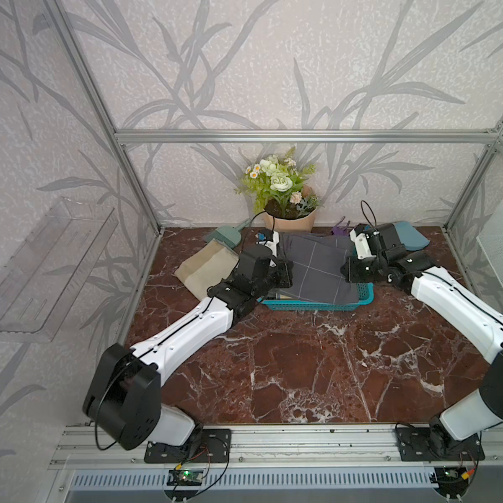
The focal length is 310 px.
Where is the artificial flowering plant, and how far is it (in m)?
(275, 184), 0.913 m
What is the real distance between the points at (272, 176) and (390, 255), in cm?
44.3
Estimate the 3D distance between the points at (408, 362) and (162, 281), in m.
0.83
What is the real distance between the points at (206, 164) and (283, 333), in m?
0.62
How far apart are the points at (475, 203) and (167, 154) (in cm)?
109.7
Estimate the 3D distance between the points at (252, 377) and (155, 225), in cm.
73.6
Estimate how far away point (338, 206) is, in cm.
121.6
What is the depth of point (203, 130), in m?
0.96
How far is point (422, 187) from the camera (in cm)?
115.4
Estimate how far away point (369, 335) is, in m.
0.94
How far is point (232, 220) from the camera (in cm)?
126.8
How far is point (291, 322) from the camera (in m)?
0.97
